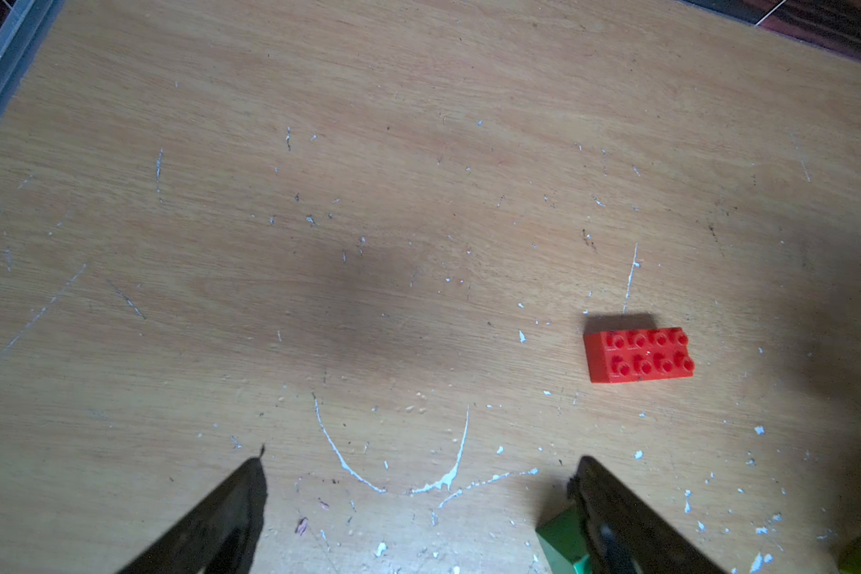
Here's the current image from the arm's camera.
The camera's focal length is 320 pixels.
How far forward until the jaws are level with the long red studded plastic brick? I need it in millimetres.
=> Approx. 113 millimeters.
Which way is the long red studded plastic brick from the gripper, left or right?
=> Right.
